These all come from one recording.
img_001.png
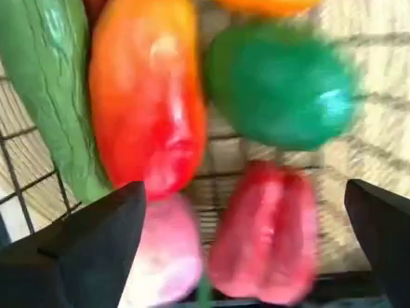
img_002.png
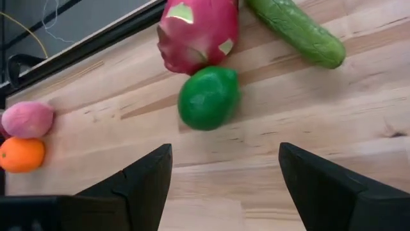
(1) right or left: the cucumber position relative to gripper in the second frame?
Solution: Right.
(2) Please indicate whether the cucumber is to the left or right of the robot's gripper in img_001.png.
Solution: Left.
